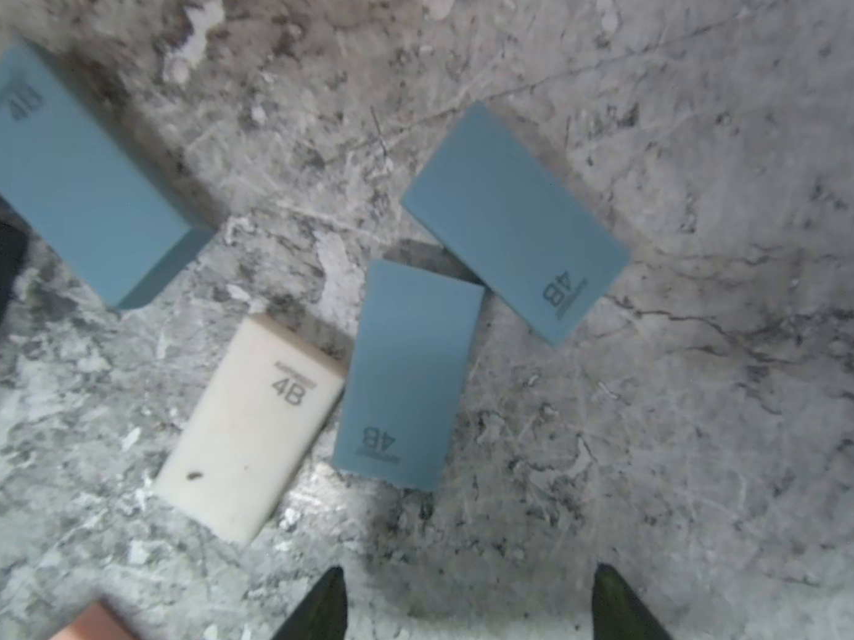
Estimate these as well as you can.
The TCP, moving up or down in the tool frame to center on the white eraser at column 274, row 388, needs to go 1.6 in up.
The side-to-side move that centers the gripper on the blue eraser at column 31, row 127 is 3.5 in left.
In the tool frame, the up-or-down offset from the tool line to the blue eraser at column 31, row 127 is 3.5 in up.
The left-right offset of the white eraser at column 274, row 388 with respect to the end effector is 1.7 in left.
The axial distance from the jaws to the white eraser at column 274, row 388 is 0.6 in.
The forward distance from the fingertips along the gripper's pointing direction to the blue eraser at column 31, row 127 is 1.2 in.
